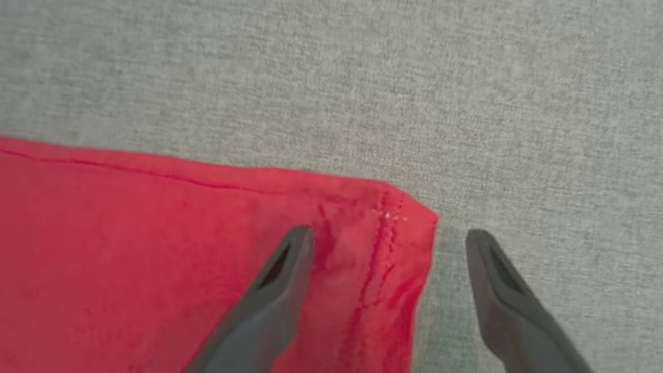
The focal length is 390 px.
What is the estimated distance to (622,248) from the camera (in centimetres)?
11.8

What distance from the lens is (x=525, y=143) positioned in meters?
0.120

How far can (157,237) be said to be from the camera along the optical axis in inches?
4.50

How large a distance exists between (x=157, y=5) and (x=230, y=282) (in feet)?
0.282

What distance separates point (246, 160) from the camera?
0.119 metres

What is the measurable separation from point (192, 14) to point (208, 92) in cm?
2.5

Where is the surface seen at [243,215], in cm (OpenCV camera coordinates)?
(-2.5, 0.9, 11.6)

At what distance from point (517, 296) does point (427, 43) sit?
0.276 feet

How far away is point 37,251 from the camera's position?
0.115 m

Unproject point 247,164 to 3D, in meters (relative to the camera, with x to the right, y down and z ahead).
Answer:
(-0.025, -0.006, 0.118)

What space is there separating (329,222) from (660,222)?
0.379ft

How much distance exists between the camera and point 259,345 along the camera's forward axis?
0.236 ft

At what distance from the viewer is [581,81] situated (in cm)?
12.3

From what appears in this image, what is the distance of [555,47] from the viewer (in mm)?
124

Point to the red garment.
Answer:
[70,297]
